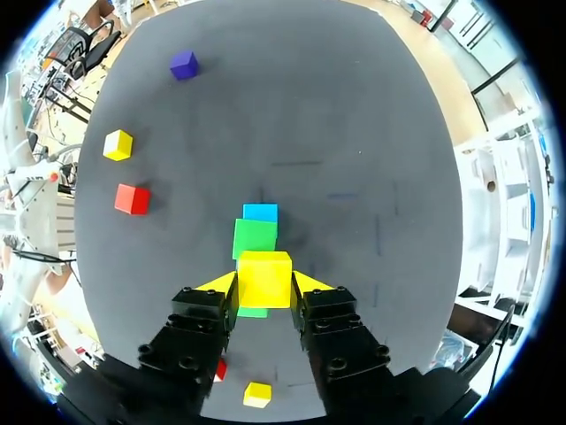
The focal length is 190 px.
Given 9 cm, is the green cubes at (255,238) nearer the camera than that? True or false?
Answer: False.
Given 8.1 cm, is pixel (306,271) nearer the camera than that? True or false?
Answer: False.
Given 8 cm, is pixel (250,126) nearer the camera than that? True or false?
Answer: False.
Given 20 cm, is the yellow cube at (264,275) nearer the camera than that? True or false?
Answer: True.
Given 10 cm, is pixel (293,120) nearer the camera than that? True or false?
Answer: False.
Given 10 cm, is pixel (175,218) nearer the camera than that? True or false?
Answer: False.
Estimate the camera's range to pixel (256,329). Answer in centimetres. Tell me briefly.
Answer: I'd say 17.9 cm.
